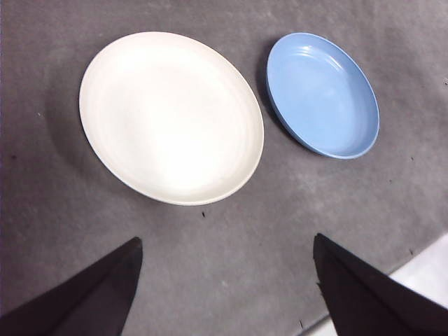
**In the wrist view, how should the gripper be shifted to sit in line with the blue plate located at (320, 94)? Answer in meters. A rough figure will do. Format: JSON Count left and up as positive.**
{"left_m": -0.14, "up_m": 0.01}

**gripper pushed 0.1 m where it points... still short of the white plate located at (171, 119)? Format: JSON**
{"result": true}

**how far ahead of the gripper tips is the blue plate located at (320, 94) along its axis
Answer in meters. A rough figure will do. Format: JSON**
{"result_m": 0.39}

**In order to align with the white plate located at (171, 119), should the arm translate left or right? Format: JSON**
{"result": "left"}

